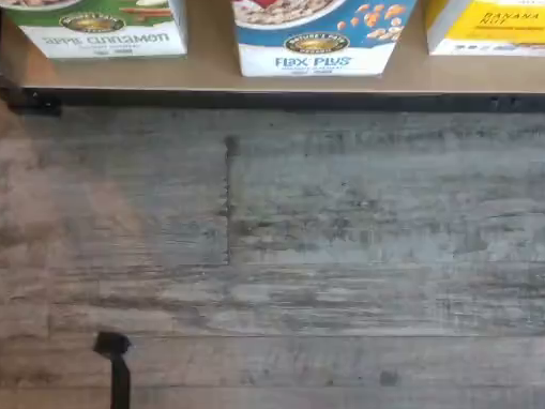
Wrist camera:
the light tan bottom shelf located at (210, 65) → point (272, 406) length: 32.7 cm
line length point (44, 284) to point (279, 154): 26.8 cm
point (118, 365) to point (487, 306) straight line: 36.3 cm
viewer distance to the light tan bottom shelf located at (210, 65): 57.9 cm
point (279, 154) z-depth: 64.9 cm
